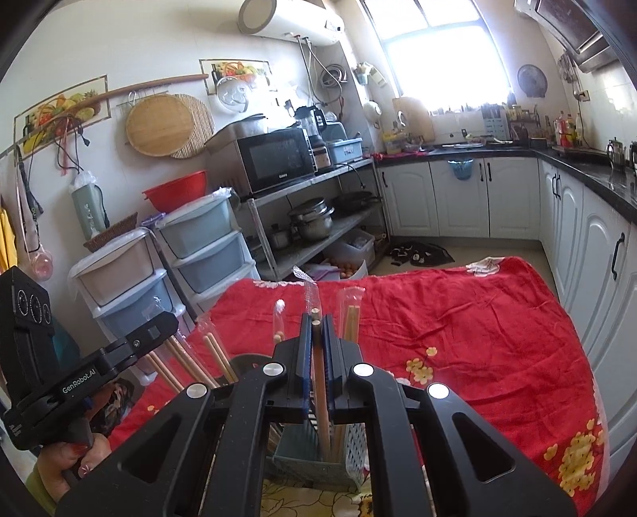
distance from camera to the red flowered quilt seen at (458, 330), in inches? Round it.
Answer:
13 inches
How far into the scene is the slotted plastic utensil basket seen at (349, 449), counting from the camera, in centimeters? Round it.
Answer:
15 centimeters
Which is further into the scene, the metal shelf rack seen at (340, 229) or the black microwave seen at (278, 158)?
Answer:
the metal shelf rack
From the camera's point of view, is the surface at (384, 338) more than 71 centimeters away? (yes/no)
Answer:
no
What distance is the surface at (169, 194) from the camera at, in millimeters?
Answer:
787 millimeters
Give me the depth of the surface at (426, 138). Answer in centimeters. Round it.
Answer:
182 centimeters
